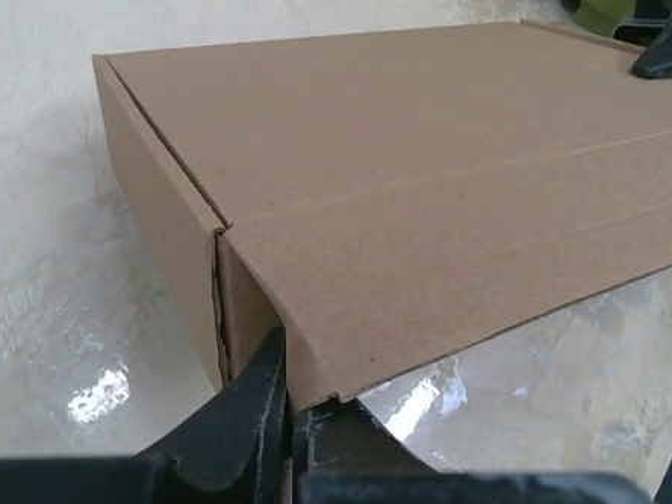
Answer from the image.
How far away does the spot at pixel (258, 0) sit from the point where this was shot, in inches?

15.6

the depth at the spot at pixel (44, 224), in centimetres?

29.5

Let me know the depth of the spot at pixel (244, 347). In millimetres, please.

154

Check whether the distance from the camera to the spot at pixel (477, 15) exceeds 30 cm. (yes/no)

Yes

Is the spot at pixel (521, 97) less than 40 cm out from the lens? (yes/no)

Yes

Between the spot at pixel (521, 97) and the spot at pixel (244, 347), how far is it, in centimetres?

15.9

